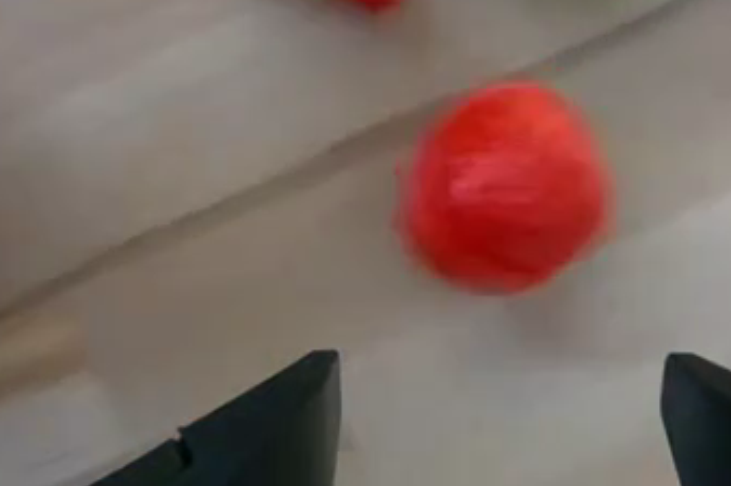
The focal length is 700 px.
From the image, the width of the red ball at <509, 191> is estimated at 4 cm.
